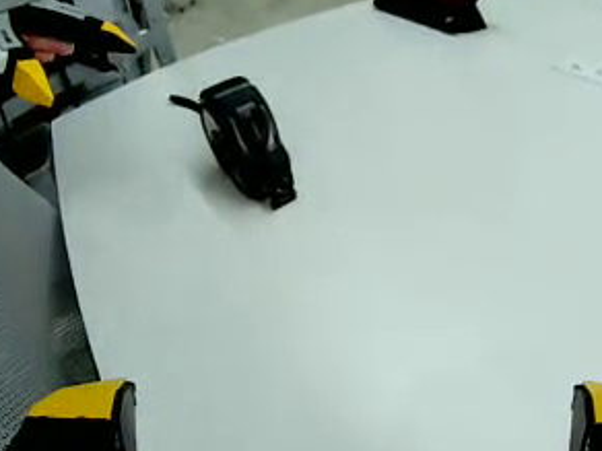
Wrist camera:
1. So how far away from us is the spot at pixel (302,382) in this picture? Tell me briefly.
The camera is separated from the spot at pixel (302,382) by 23.1 cm.
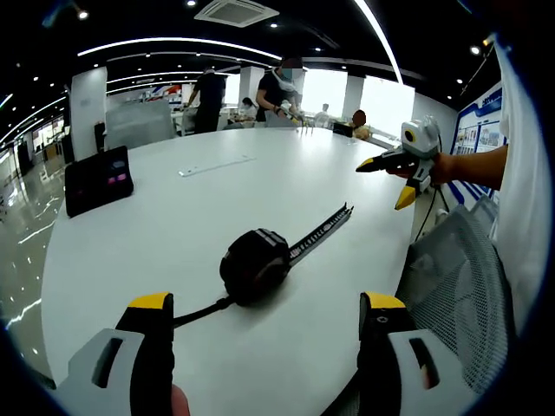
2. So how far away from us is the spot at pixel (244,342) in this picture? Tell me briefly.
The camera is separated from the spot at pixel (244,342) by 17.0 cm.
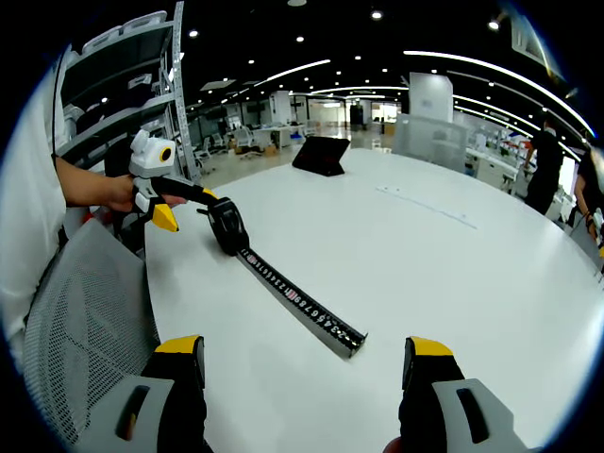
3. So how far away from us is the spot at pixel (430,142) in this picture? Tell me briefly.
The camera is separated from the spot at pixel (430,142) by 86.0 cm.
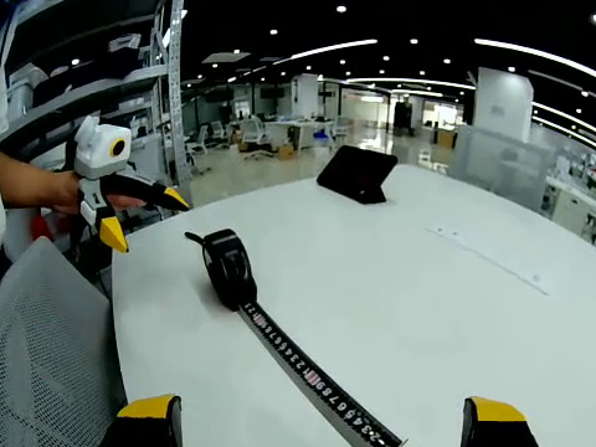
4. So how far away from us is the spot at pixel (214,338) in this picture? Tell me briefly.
The camera is separated from the spot at pixel (214,338) by 26.4 cm.
